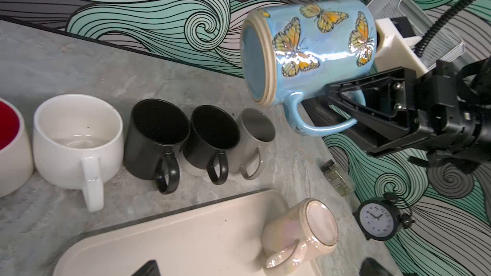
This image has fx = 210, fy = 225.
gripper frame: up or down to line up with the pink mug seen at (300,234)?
Down
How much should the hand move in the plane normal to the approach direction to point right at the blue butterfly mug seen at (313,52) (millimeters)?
50 mm to the right and 78 mm up
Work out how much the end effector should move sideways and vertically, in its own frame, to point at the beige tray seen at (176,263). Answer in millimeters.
116 mm to the left and 180 mm down
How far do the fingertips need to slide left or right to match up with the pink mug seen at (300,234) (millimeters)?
67 mm to the right
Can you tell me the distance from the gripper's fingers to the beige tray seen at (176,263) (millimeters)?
Approximately 254 mm
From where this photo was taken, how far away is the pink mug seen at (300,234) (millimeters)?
Approximately 318 mm
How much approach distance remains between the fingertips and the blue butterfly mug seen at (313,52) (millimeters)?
Approximately 134 mm
